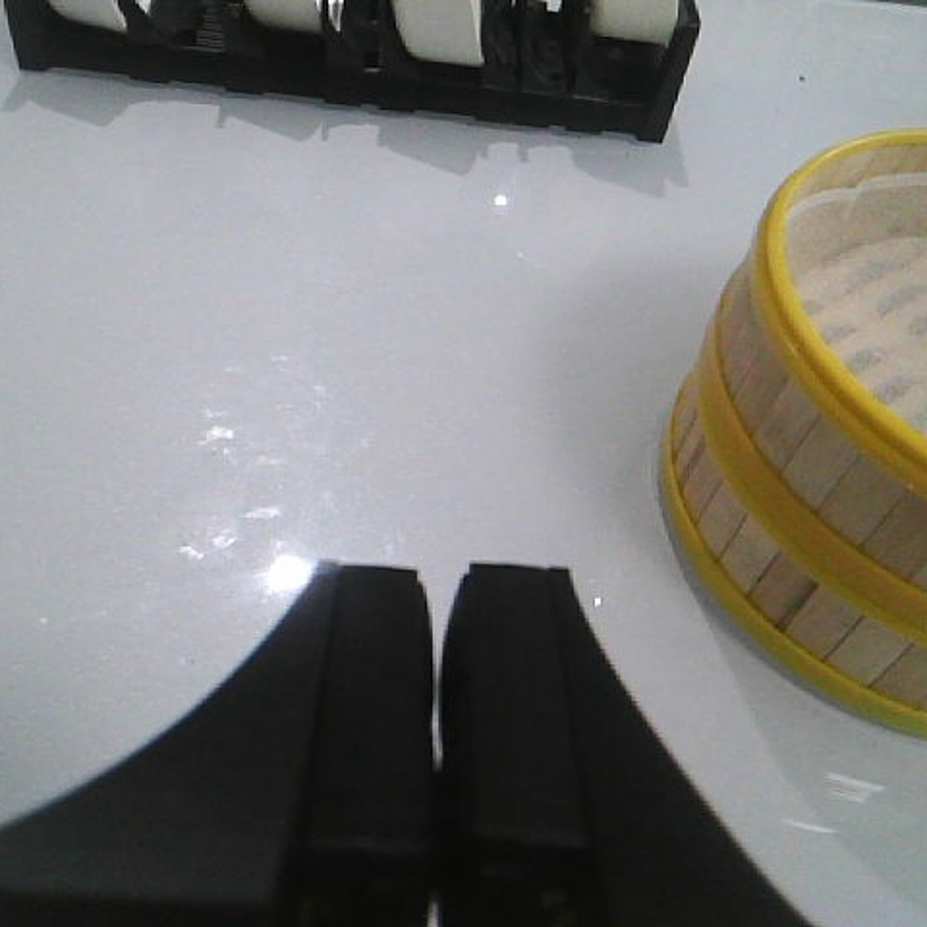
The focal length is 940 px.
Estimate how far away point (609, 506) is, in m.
0.422
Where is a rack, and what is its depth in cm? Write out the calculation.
Location: (364, 66)
Endpoints: (33, 70), (686, 70)
Apparent size = 686 - 33 = 653 px
True size ≈ 39.7 cm
Depth = focal length * true size / apparent size = 940 * 39.7 / 653 = 57.1 cm
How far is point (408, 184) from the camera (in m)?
0.555
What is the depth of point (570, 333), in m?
0.492
